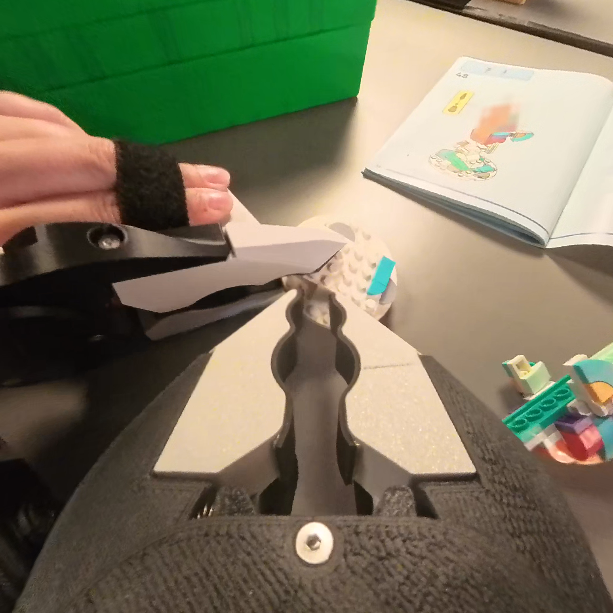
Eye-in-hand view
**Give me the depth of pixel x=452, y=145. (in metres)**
0.229

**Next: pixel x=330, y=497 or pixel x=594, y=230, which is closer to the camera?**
pixel x=330, y=497

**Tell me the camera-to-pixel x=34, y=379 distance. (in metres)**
0.139

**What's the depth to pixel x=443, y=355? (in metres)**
0.162

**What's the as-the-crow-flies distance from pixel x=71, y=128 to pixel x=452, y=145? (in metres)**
0.222

